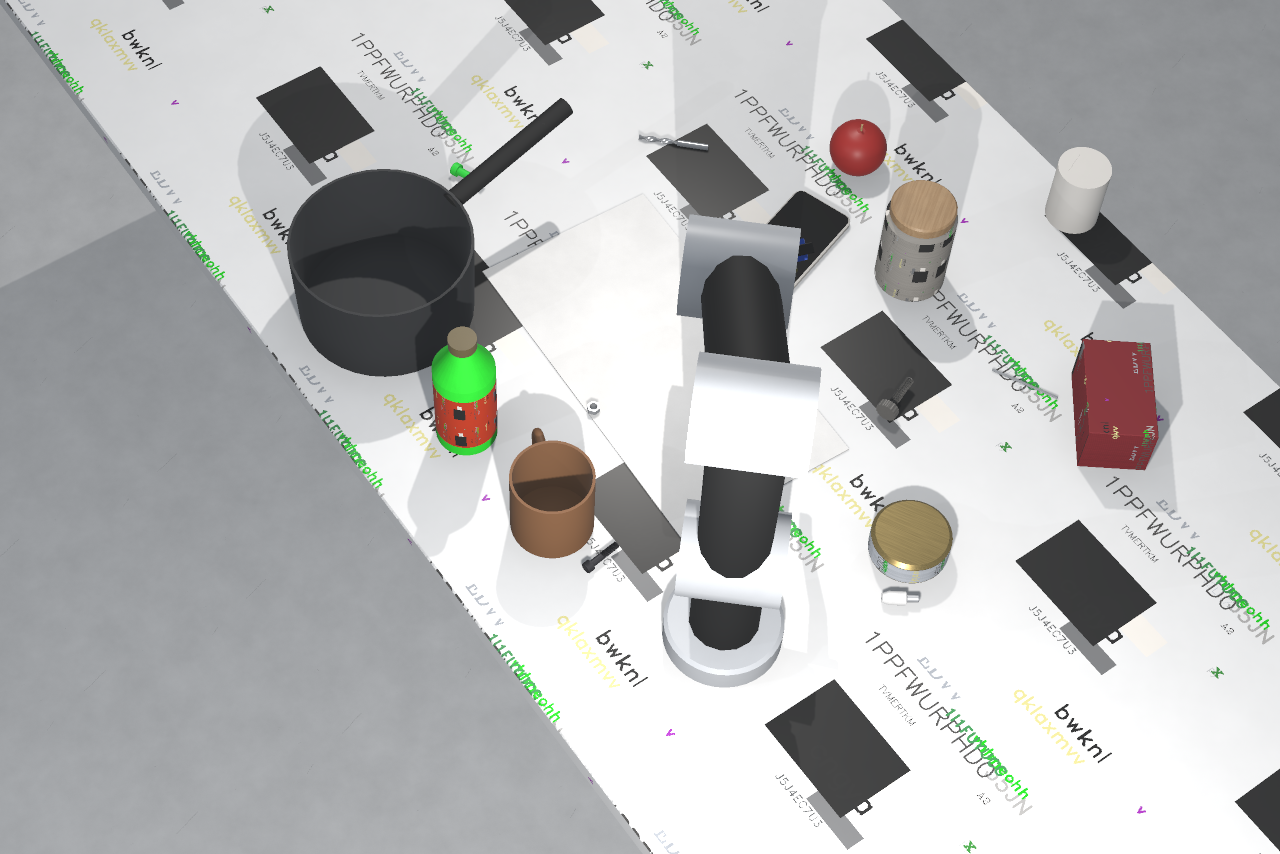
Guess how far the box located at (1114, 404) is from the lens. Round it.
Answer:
2.4 metres
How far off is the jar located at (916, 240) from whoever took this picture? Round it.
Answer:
2.5 metres
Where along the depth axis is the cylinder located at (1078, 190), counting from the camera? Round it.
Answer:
2.6 metres
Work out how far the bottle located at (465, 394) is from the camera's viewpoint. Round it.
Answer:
2.3 metres
